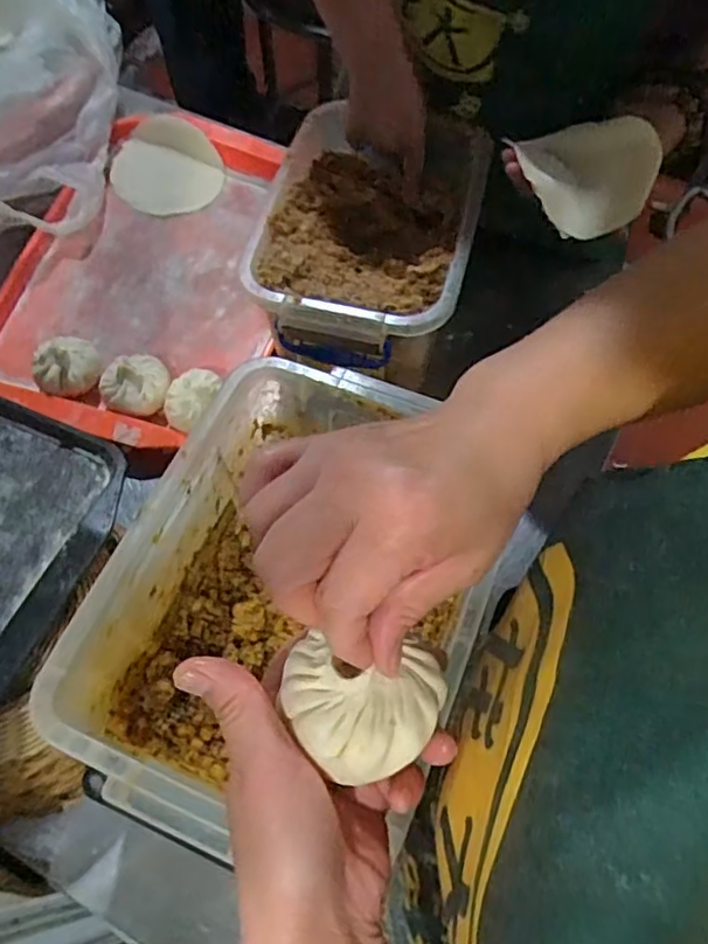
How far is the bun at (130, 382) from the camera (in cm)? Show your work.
Endpoints: (98, 386), (169, 386)
Actual size: about 6.8 cm
Size in pixels = 169 - 98 = 71 px
Focal length: about 670 px
Depth = focal length * actual size / size in pixels = 670 * 6.8 / 71 = 64.2 cm
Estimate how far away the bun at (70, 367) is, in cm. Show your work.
Endpoints: (31, 367), (102, 367)
Actual size: about 6.8 cm
Size in pixels = 102 - 31 = 71 px
Depth = focal length * actual size / size in pixels = 670 * 6.8 / 71 = 64.2 cm
